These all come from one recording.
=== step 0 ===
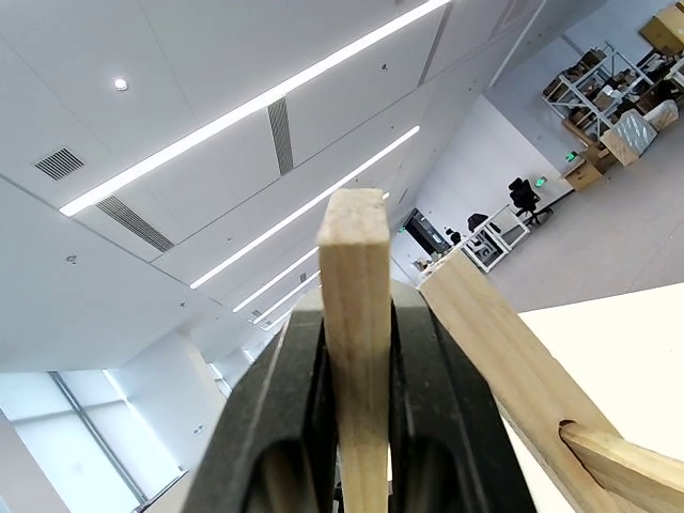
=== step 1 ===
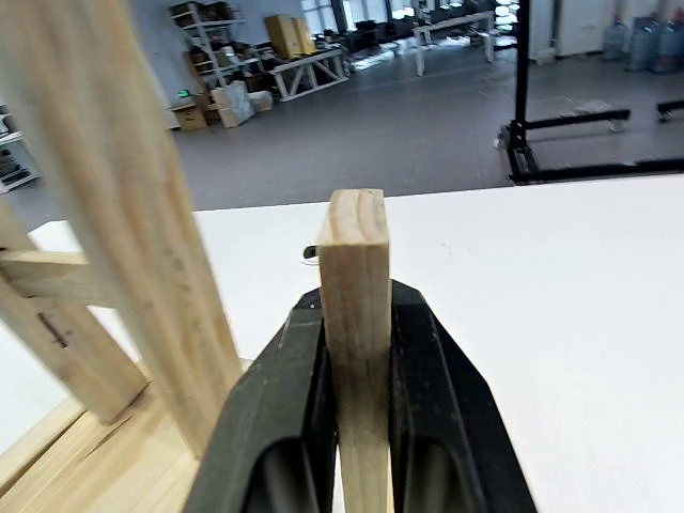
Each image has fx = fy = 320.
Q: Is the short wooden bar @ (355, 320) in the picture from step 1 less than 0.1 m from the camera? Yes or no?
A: yes
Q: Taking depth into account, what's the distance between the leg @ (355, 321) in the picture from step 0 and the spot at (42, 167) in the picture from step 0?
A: 2.247 m
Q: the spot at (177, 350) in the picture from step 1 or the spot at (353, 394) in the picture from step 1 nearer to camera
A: the spot at (353, 394) in the picture from step 1
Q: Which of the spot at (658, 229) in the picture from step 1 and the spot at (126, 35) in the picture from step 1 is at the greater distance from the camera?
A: the spot at (658, 229) in the picture from step 1
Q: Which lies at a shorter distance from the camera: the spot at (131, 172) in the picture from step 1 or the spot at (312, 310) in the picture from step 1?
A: the spot at (312, 310) in the picture from step 1
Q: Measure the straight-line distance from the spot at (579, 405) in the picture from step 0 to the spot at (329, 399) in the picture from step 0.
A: 0.128 m
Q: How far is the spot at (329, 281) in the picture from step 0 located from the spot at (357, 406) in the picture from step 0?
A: 0.031 m
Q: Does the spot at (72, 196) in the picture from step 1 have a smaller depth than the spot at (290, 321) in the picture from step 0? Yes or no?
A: no
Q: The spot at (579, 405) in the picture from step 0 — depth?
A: 0.139 m
